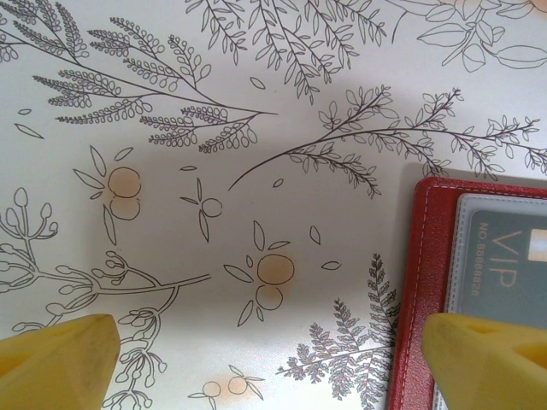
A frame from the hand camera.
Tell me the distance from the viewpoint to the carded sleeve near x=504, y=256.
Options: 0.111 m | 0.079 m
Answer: 0.111 m
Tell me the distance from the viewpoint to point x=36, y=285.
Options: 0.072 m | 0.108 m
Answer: 0.108 m
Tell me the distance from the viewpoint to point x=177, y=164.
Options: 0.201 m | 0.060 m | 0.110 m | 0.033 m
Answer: 0.110 m
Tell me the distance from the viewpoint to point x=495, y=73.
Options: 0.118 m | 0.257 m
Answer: 0.118 m
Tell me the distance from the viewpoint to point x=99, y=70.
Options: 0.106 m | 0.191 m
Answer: 0.106 m
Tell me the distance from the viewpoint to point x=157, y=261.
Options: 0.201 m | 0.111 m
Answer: 0.111 m
